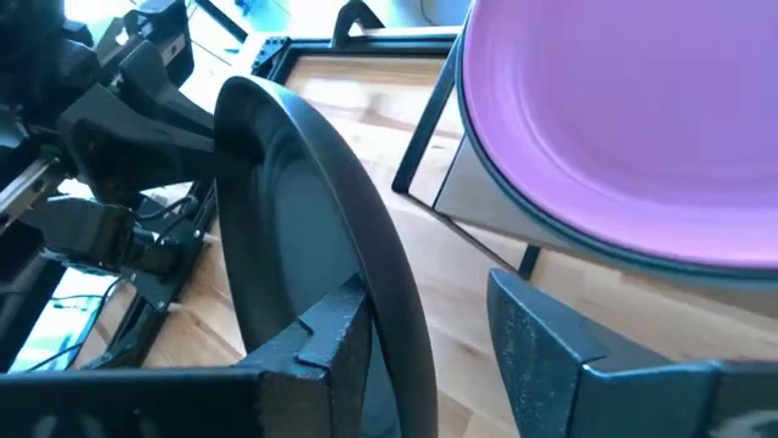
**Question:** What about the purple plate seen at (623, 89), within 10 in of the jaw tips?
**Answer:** yes

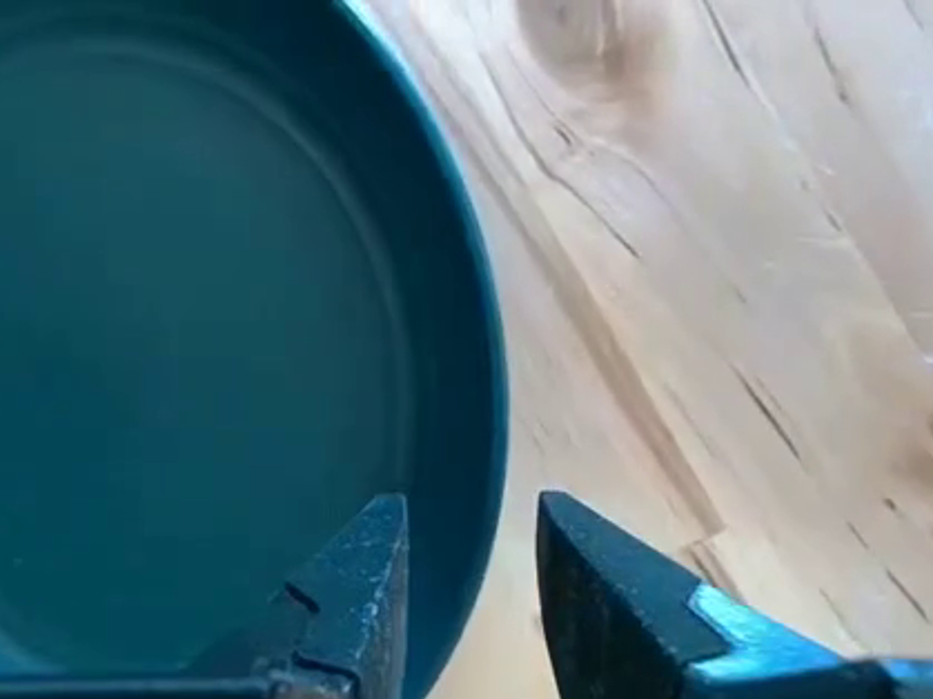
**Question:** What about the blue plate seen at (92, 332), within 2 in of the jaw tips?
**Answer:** no

